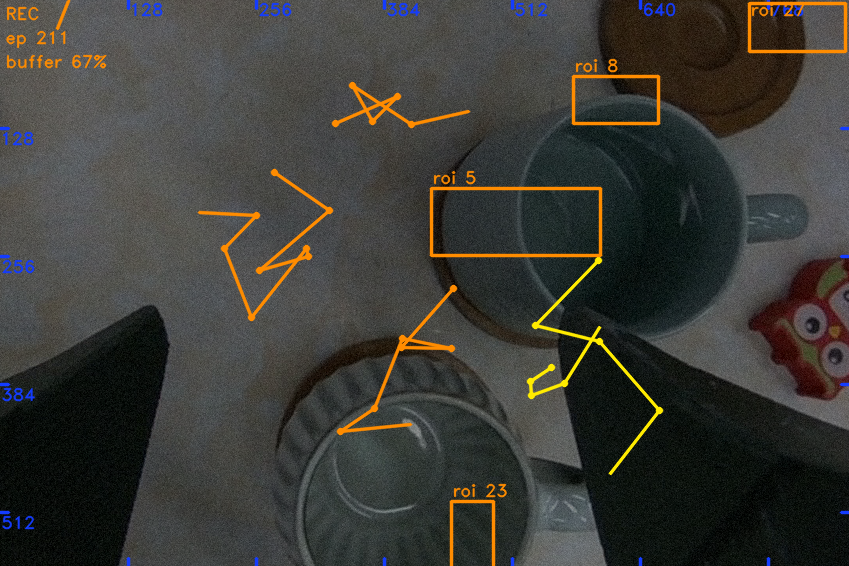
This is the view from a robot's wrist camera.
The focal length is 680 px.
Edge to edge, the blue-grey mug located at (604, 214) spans 11.4 cm.
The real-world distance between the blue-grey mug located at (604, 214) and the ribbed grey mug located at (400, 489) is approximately 16.3 cm.
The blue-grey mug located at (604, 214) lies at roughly 33.0 cm from the camera.
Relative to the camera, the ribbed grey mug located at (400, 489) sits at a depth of 30.9 cm.
